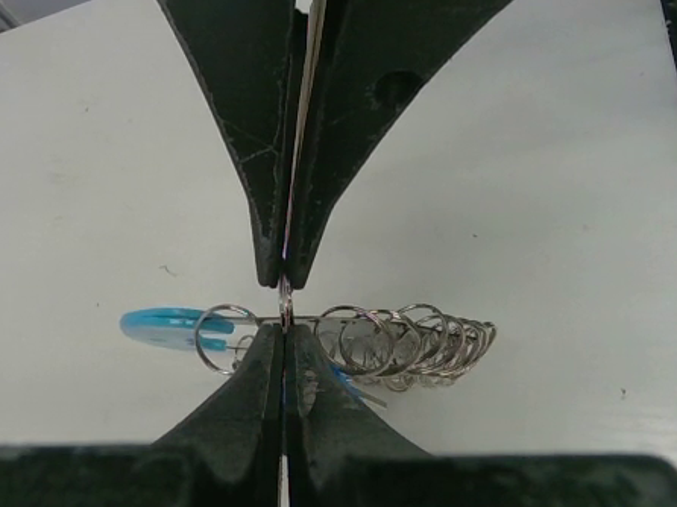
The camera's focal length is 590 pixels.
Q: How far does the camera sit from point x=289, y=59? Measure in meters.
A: The depth is 0.090 m.
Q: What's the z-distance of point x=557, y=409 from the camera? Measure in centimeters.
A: 26.4 cm.
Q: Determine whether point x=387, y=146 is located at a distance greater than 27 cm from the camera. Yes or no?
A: Yes.
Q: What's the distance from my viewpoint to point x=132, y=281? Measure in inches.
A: 15.6 in from the camera.
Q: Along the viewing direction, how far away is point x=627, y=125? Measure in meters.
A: Approximately 0.325 m.
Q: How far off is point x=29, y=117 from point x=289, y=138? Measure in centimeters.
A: Best guess: 55.1 cm.
